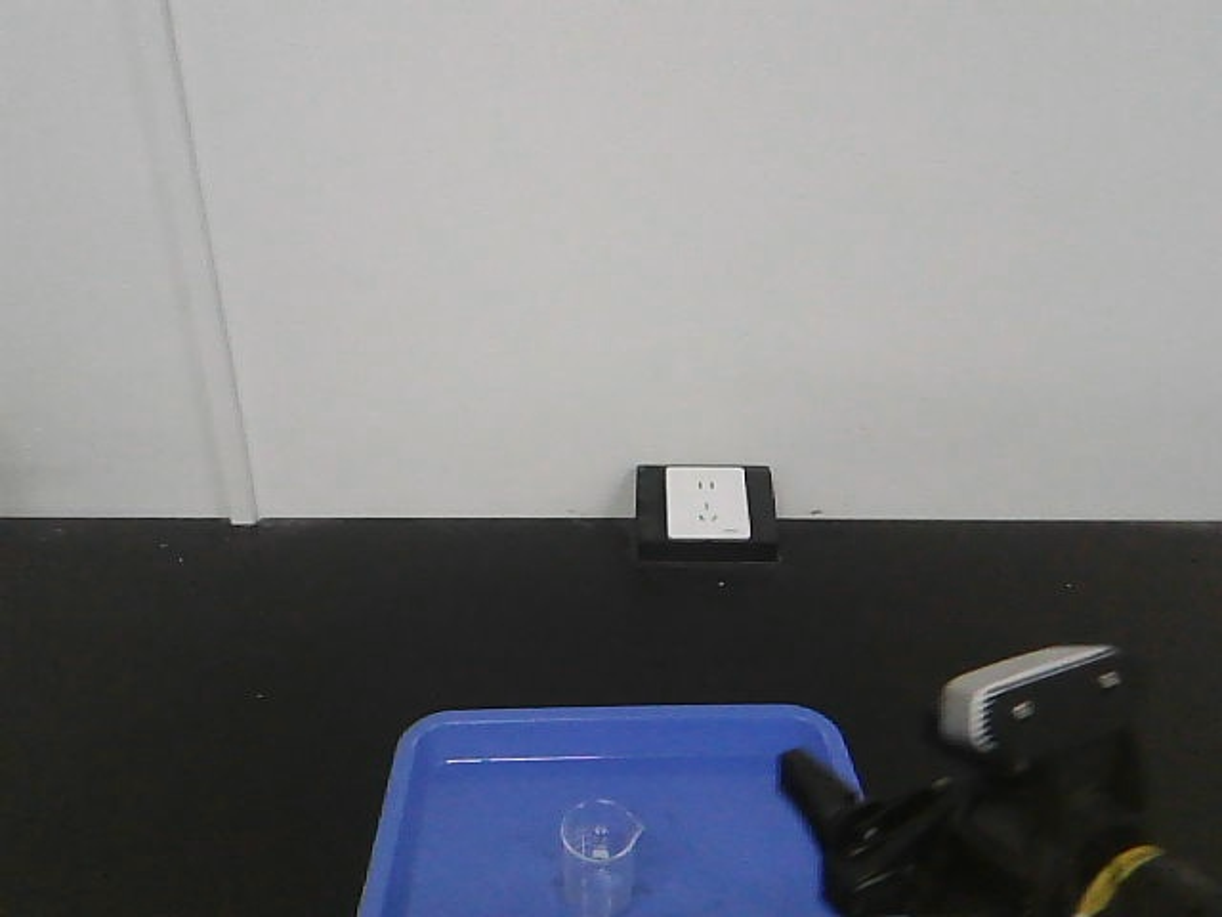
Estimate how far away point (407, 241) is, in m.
0.928
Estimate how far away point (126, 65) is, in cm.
86.4
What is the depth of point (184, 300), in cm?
96.3
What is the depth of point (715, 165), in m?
0.902
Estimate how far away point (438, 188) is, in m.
0.908
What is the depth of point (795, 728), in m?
0.728
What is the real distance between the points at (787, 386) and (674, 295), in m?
0.156
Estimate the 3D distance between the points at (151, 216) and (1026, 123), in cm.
84.5
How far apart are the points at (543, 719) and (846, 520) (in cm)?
47.3
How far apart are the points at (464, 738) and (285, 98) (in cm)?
60.3
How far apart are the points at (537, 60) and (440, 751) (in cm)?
60.8
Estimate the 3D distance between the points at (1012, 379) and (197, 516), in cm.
91.0
